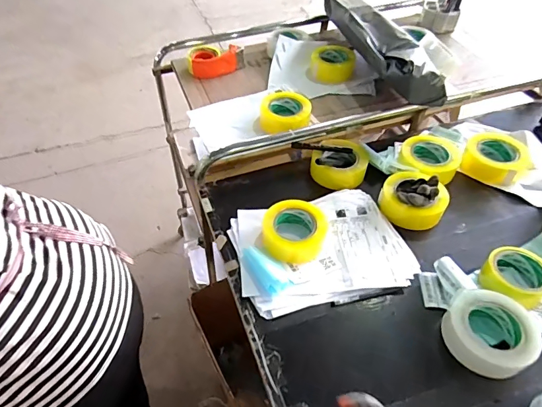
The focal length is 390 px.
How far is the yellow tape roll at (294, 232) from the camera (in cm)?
79.0
